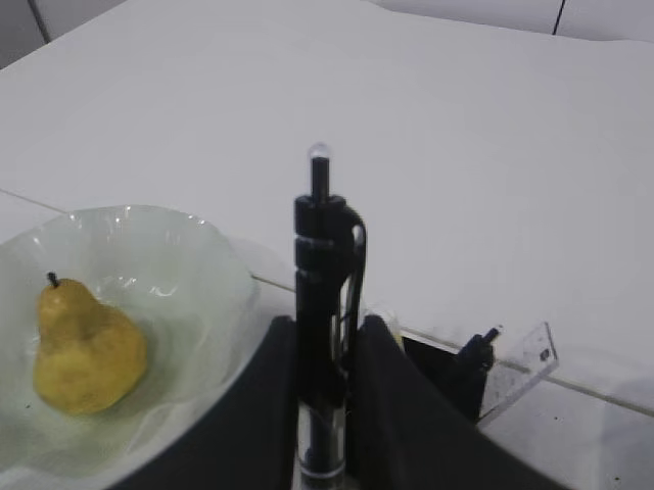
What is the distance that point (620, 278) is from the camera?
0.404 meters

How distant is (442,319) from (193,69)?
0.504 m

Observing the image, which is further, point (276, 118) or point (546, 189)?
point (276, 118)

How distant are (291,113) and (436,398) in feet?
1.811

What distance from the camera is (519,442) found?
0.316 m

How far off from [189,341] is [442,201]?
262 millimetres

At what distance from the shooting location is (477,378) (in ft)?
0.800

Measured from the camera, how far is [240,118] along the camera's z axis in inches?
23.72

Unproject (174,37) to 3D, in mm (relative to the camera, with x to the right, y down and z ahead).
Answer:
(-238, -288, 774)

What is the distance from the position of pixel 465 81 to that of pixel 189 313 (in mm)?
459

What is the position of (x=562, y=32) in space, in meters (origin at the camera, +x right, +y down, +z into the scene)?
(0.347, -0.287, 0.752)

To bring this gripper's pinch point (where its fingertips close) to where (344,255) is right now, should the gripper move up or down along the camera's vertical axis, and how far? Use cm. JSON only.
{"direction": "up", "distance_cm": 1.9}

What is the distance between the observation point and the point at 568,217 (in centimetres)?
45.8

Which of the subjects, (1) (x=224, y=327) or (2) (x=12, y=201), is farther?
(2) (x=12, y=201)

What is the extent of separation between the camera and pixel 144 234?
410 millimetres

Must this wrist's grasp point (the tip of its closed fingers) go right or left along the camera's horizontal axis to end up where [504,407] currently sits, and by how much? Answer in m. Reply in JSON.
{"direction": "right", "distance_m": 0.077}

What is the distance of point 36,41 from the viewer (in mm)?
1196

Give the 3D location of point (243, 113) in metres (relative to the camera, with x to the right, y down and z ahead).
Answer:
(-0.104, -0.135, 0.610)

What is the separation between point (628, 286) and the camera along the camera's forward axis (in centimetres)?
39.8

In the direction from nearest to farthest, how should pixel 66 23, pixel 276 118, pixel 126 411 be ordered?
1. pixel 126 411
2. pixel 276 118
3. pixel 66 23

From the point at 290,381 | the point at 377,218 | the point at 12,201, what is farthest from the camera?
the point at 12,201

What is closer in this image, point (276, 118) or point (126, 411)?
point (126, 411)

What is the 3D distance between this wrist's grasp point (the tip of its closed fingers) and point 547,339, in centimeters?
13.6

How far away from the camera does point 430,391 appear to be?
0.084 m

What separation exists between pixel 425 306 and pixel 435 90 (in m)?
0.341

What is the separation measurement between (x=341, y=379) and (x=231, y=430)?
0.044 m

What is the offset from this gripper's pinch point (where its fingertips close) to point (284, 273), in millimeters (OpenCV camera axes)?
(-37, 15, 302)
